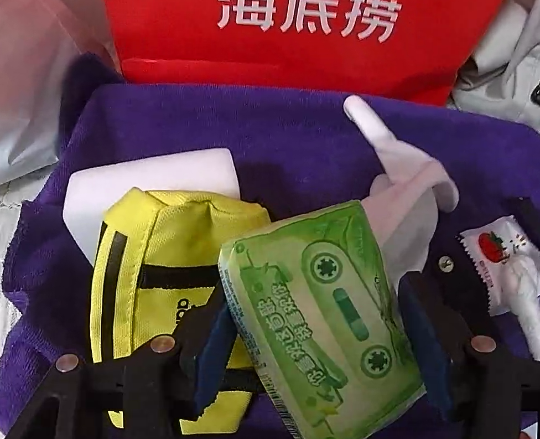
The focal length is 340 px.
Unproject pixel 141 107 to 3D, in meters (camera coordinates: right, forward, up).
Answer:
(-0.080, 0.189, 0.065)

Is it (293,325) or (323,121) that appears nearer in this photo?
(293,325)

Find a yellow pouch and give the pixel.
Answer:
(160, 282)

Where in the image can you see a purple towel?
(283,150)

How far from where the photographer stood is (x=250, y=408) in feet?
0.475

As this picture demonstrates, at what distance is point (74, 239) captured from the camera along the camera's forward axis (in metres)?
0.148

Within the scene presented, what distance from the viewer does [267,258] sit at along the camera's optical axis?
3.98 inches

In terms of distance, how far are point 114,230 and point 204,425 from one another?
0.089 m

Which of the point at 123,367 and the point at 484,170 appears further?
the point at 484,170

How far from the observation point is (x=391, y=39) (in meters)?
0.163

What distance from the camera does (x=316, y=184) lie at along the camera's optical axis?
0.205 m

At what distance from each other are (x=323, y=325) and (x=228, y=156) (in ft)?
0.288

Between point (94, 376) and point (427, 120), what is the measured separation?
22.6 cm

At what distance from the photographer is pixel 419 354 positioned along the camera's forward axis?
88 mm

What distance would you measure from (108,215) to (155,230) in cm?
1.9

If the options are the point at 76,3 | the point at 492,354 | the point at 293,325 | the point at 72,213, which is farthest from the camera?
the point at 76,3

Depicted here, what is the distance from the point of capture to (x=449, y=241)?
19.2 centimetres

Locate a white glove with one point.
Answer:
(398, 171)

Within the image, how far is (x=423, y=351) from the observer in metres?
0.085

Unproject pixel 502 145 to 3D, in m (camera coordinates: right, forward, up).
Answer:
(0.172, 0.207, 0.054)

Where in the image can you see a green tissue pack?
(326, 321)
